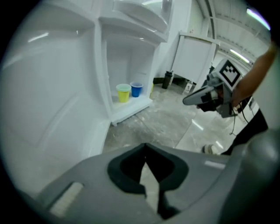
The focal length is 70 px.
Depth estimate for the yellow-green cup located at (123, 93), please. 31.0 centimeters.
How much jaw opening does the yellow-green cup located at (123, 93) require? 5.9 centimeters.
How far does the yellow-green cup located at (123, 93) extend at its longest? 10.2 centimeters.
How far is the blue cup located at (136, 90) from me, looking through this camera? 36.7 centimeters.
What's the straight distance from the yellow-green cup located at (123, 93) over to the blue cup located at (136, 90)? 9.0 centimeters.
